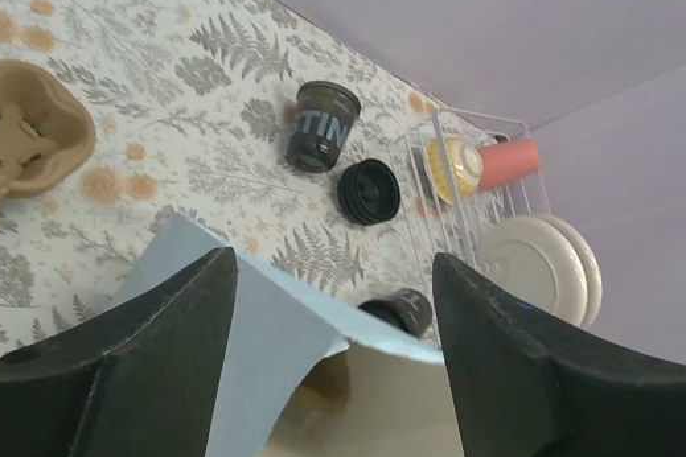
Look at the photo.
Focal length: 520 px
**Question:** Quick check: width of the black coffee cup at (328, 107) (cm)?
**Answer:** About 7.1 cm.

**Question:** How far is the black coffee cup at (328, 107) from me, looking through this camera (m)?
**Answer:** Looks like 0.655 m.

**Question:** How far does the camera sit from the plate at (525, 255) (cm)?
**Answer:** Approximately 76.5 cm.

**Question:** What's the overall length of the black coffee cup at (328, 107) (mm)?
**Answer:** close to 115 mm

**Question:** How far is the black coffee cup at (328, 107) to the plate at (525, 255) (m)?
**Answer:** About 0.368 m, straight-line.

